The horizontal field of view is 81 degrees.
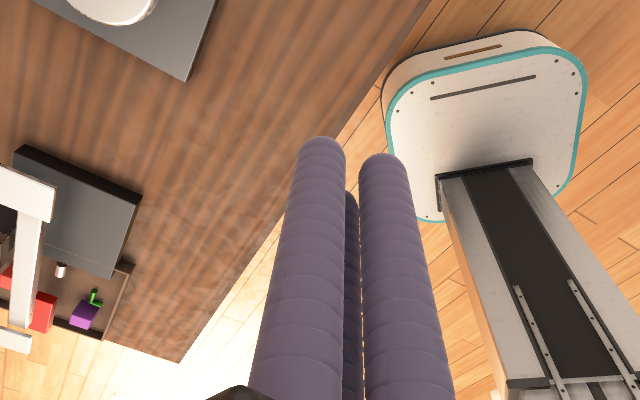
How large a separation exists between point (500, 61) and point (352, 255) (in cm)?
94.6

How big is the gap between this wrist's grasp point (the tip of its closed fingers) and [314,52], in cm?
27.4

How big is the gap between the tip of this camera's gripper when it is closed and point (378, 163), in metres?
0.019

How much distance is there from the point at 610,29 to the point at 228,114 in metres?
1.194

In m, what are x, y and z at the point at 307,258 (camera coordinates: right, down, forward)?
(-0.003, 0.013, 0.081)

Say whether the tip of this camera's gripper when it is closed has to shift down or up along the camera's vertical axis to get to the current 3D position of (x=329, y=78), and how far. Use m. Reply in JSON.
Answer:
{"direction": "up", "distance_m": 0.116}

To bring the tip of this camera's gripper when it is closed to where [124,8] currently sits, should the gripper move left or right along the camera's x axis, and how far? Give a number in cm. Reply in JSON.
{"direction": "left", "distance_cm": 16.9}

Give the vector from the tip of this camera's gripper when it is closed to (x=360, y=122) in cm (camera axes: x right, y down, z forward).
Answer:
(12.9, -25.6, 114.5)

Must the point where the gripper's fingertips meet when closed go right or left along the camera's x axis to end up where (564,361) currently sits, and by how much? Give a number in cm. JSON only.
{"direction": "right", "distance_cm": 39.2}

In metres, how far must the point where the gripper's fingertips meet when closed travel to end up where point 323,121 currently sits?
0.292

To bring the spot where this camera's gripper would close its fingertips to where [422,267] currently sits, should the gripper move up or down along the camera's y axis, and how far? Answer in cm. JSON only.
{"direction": "down", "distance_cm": 2.7}

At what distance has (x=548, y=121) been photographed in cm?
97.0

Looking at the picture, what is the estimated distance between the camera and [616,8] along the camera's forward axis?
1.030m

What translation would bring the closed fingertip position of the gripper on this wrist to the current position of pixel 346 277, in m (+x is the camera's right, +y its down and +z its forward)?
(-0.003, 0.033, -0.035)

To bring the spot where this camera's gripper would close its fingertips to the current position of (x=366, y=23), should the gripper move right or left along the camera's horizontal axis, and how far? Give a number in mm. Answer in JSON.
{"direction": "right", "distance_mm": 34}

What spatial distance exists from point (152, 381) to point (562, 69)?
2836 mm

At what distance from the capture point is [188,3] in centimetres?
34.0

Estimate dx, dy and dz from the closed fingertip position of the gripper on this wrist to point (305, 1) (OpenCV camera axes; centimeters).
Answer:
(-2.4, -17.4, 20.9)

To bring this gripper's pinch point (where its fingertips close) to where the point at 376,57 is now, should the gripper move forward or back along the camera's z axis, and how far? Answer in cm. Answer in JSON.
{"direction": "forward", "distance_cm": 23.5}

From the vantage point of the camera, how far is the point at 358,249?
4.73 inches
